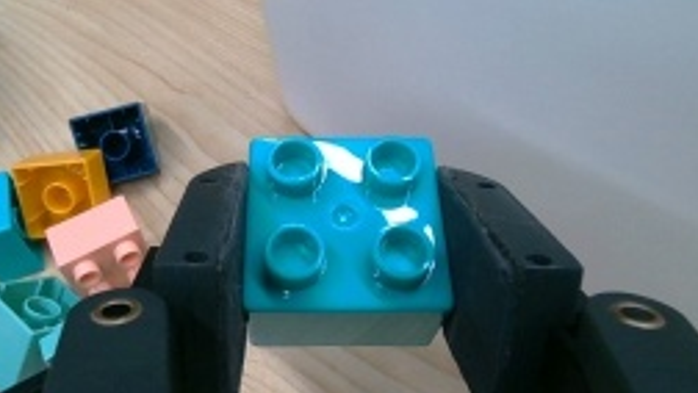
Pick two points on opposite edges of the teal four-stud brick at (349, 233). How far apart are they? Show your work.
Actual size ≈ 3.9 cm
Opposite edges: (349, 136), (349, 344)
Size in pixels = 344 − 136 = 208 px
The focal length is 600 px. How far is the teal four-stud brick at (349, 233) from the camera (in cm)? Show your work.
Depth = focal length × actual size / size in pixels = 600 × 3.9 / 208 = 11.2 cm
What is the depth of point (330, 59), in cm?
21.1
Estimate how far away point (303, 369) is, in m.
0.213
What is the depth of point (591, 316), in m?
0.072
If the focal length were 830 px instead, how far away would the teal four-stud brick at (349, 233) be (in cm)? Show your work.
Depth = focal length × actual size / size in pixels = 830 × 3.9 / 208 = 15.6 cm
